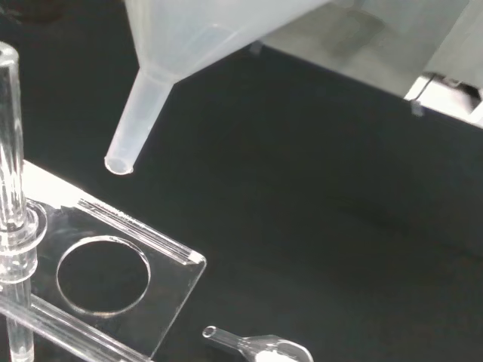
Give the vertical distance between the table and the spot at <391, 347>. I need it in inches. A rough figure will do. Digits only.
0
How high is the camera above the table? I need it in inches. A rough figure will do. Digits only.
16
